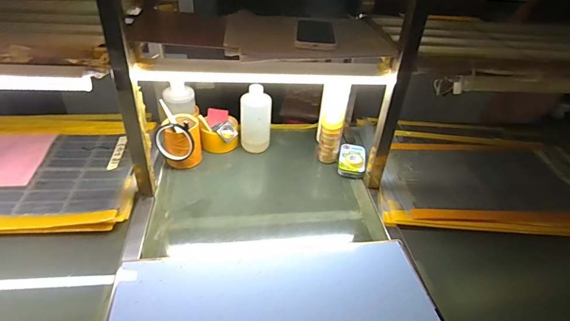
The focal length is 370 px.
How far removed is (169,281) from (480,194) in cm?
70.3

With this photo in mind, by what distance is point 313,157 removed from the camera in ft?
3.16

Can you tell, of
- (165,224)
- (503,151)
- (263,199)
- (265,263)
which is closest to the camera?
(265,263)

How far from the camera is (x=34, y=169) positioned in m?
0.79

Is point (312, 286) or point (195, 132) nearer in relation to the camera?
point (312, 286)

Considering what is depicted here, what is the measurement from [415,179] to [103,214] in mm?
697

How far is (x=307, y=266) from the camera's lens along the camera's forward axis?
24.75 inches

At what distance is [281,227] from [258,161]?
24.6 centimetres

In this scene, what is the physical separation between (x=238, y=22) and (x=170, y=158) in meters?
0.34

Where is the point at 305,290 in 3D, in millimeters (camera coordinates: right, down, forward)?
(33, 212, 597)

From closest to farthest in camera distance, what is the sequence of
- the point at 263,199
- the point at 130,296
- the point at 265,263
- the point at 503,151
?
the point at 130,296
the point at 265,263
the point at 263,199
the point at 503,151

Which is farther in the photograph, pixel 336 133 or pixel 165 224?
pixel 336 133

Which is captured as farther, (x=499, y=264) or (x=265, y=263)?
(x=499, y=264)

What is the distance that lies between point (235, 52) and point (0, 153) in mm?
601

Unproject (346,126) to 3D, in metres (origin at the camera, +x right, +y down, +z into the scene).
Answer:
(0.179, -0.101, 1.075)

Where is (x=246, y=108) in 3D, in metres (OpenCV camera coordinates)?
(-0.090, -0.123, 0.862)

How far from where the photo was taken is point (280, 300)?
0.59 m

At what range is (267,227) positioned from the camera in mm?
749

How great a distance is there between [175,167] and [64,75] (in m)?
0.31

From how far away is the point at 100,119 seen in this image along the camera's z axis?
97.2cm

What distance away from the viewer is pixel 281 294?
60.0 cm

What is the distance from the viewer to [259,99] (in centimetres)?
84.8

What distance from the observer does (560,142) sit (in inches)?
43.72
